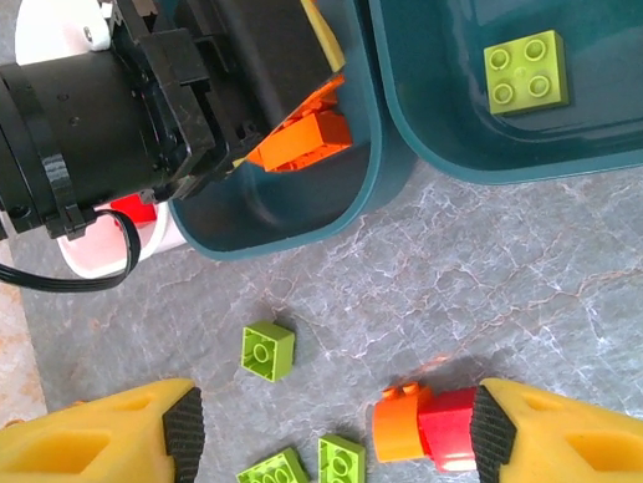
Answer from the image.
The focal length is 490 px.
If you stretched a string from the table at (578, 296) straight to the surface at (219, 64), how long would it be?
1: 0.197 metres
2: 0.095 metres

1

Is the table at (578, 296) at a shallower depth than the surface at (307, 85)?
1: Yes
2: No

2

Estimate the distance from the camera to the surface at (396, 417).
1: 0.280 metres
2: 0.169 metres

1

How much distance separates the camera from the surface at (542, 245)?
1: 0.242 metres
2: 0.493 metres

1

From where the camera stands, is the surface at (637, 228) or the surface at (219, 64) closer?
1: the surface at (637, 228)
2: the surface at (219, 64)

2

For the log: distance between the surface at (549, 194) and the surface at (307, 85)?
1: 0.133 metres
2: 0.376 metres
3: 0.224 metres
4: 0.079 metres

1

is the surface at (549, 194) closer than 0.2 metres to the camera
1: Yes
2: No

2

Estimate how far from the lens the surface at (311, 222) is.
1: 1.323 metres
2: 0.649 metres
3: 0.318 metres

3

